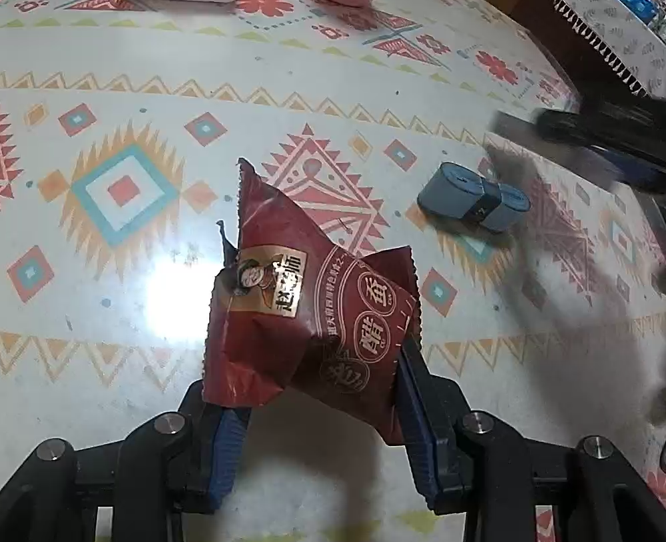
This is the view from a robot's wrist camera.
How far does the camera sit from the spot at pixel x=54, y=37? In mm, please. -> about 194 millimeters
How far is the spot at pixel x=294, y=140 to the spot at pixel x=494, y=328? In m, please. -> about 0.147 meters
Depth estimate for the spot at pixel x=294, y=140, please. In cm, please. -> about 21.5 centimeters
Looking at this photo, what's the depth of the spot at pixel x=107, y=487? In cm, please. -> about 6.5 centimeters
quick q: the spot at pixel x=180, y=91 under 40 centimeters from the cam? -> yes
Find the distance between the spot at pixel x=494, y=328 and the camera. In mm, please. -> about 201 millimeters
